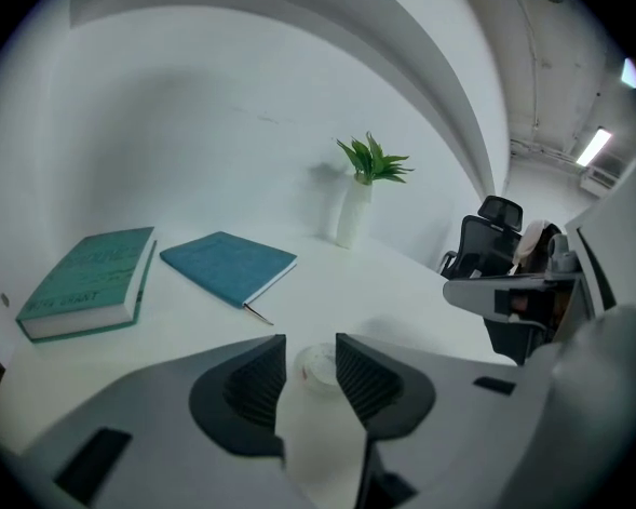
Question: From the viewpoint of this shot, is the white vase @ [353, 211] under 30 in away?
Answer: Yes

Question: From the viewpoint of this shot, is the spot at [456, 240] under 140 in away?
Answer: Yes

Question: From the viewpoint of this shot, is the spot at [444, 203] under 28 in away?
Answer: No

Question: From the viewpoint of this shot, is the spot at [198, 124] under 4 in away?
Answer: No

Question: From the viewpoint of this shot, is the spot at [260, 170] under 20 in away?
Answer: Yes

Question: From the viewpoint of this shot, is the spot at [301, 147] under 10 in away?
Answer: No

